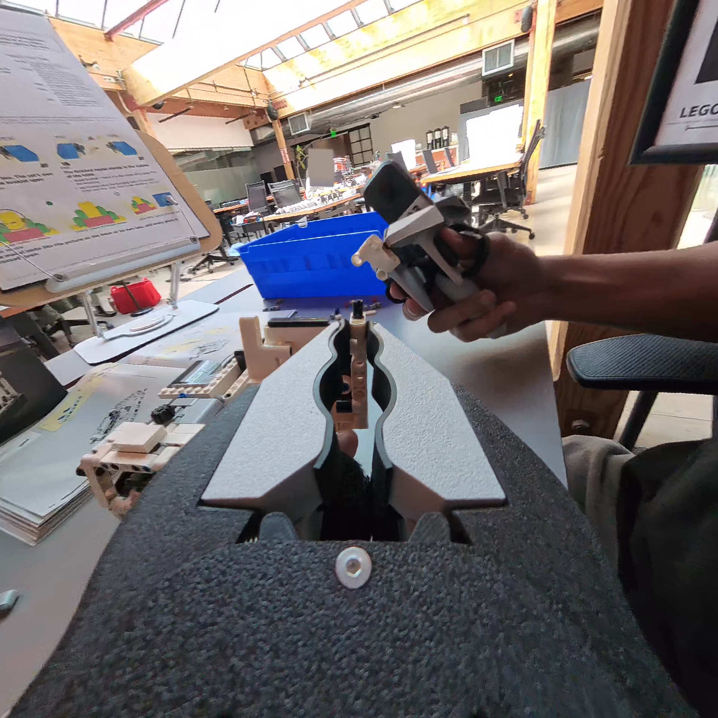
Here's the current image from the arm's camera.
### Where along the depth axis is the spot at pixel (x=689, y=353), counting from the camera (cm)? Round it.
approximately 31 cm

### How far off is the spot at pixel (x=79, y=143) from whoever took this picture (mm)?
approximately 464 mm

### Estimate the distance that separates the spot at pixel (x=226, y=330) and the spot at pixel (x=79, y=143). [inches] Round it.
approximately 14 in

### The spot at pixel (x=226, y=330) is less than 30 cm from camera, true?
no

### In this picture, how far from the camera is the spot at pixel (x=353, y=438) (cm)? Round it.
approximately 15 cm

